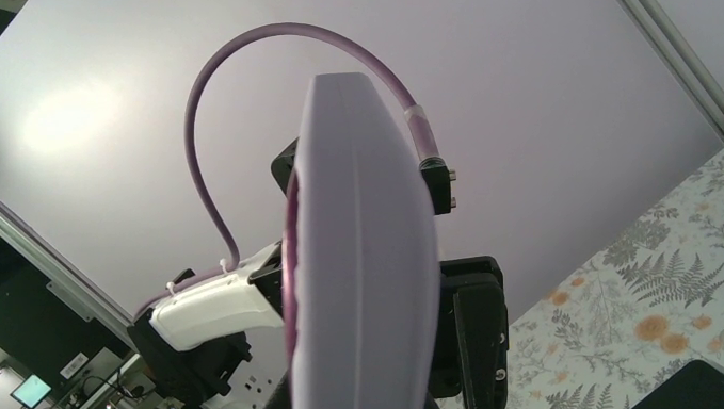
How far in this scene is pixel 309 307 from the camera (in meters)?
0.060

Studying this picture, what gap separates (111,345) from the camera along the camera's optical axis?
922mm

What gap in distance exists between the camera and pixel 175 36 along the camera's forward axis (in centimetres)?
73.0

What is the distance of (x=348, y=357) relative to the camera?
2.35 inches

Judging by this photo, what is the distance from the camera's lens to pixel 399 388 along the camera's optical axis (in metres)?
0.061

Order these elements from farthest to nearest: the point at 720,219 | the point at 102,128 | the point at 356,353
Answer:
the point at 102,128
the point at 720,219
the point at 356,353

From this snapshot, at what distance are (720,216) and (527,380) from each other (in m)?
0.354

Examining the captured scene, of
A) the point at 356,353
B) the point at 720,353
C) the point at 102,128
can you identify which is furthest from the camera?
the point at 102,128

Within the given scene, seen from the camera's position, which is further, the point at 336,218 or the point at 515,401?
the point at 515,401

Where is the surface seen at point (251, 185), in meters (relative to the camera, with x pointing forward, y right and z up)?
(0.791, -0.193, 0.032)

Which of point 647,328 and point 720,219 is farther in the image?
point 720,219

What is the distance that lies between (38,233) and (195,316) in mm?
557

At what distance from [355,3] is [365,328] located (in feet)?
2.476

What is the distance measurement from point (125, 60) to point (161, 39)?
0.069 metres

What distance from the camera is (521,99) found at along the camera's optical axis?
2.568 ft

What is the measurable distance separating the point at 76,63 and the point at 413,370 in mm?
856

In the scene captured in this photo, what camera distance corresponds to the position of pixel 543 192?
0.818 meters

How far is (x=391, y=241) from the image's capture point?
2.48 inches

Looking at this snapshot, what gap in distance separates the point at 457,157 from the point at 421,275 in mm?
756

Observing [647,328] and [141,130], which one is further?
[141,130]

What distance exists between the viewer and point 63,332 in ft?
2.896

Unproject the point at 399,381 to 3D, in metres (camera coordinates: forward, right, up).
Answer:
(0.061, 0.005, -0.024)

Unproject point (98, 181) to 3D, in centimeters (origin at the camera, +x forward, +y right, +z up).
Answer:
(77.6, -45.7, 4.0)
